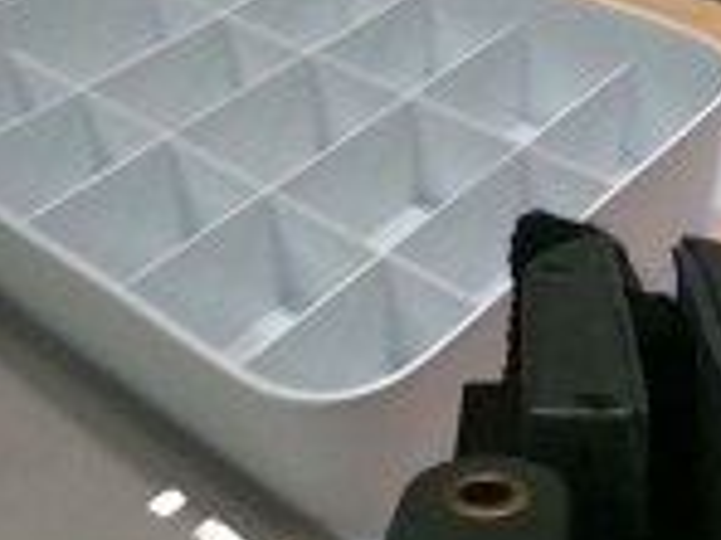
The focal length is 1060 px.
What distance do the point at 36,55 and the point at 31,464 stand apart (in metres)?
0.216

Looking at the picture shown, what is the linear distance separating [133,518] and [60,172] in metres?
0.179

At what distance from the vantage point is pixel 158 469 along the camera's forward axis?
39.0cm

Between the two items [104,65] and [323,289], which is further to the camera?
[104,65]

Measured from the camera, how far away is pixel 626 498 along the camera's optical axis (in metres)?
0.077

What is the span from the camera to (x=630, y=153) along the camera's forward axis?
0.463m

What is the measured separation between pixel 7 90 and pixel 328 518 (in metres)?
0.282

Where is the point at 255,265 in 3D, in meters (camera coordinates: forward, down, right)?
(0.421, -0.002, -0.038)

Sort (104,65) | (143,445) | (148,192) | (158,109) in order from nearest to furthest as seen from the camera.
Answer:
(143,445)
(148,192)
(158,109)
(104,65)

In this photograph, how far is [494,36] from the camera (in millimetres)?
476

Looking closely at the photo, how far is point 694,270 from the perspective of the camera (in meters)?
0.102

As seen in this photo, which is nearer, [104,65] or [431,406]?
[431,406]

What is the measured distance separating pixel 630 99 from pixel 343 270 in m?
0.152

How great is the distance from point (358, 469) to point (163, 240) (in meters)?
0.174

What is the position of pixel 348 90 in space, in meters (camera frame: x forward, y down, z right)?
(0.476, -0.080, -0.003)

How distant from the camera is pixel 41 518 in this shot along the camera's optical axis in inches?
15.10

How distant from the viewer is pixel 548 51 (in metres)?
0.478

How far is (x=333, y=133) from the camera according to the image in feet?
1.644

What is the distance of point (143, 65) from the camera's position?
1.643 feet

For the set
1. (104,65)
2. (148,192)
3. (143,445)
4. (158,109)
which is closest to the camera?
(143,445)

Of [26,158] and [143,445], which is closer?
[143,445]

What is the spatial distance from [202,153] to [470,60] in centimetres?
12.3

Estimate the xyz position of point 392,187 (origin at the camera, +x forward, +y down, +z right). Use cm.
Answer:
(46.1, -3.6, 1.5)
